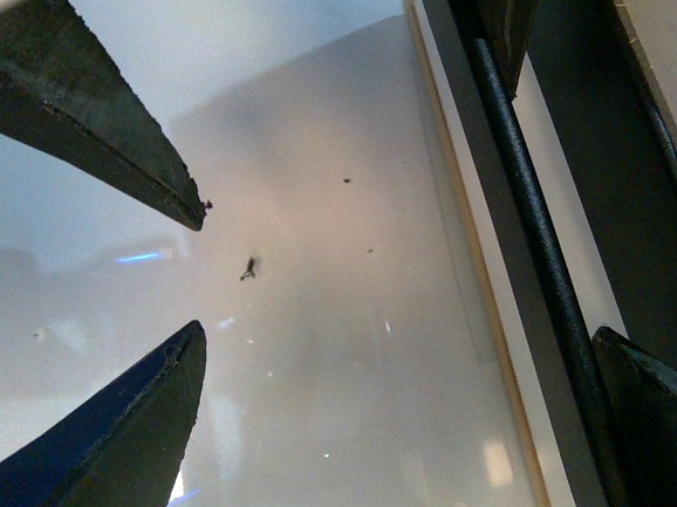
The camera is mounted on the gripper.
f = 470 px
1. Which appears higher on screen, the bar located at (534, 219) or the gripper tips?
the bar located at (534, 219)
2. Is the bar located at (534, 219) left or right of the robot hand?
right
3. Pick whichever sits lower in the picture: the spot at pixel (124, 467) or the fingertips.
the spot at pixel (124, 467)
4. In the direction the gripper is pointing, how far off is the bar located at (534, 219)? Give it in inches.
0.2in
